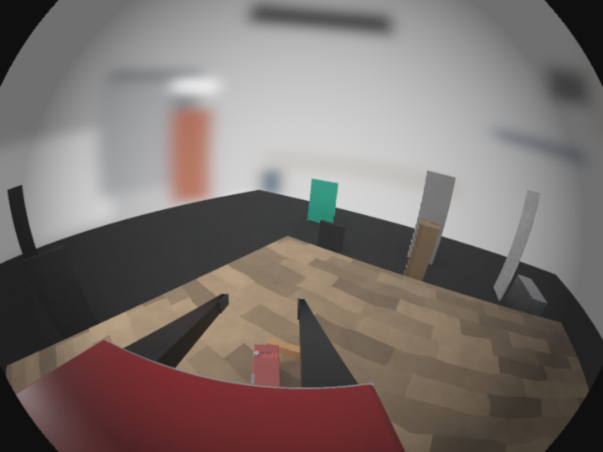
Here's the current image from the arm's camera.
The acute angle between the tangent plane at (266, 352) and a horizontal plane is 0 degrees.
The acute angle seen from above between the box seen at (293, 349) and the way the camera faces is 75 degrees.
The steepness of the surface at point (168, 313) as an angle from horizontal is 0 degrees.
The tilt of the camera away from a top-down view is 70 degrees.
